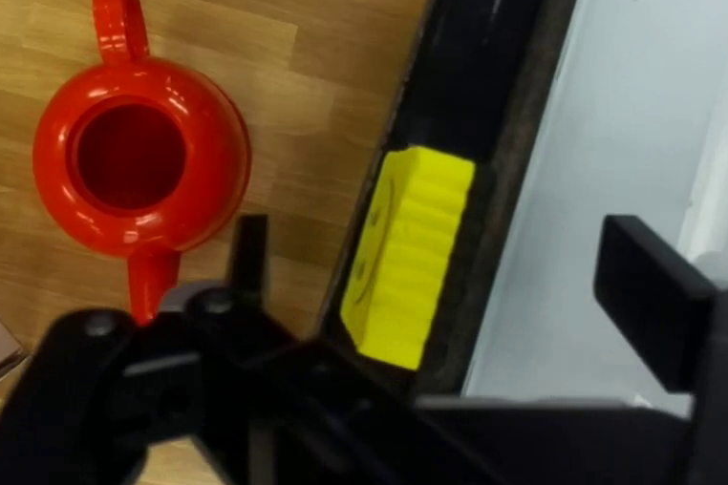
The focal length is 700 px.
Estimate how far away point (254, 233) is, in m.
0.15
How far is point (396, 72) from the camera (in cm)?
42.4
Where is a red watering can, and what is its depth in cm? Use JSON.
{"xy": [218, 168], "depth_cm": 33.7}
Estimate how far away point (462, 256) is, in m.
0.21
